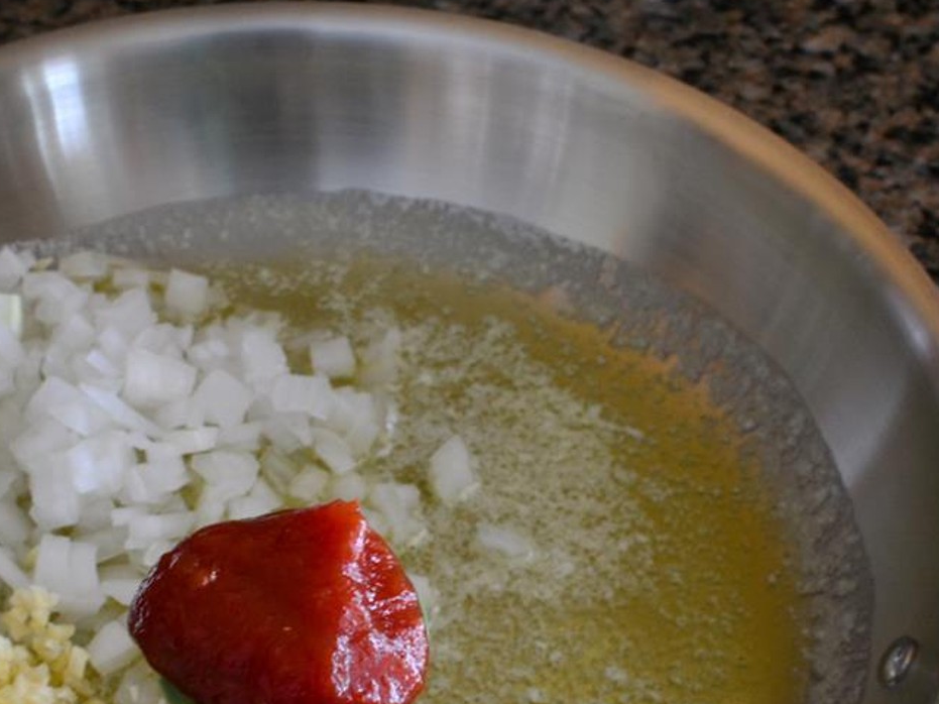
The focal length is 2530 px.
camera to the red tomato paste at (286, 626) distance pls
I'd say 398 millimeters.
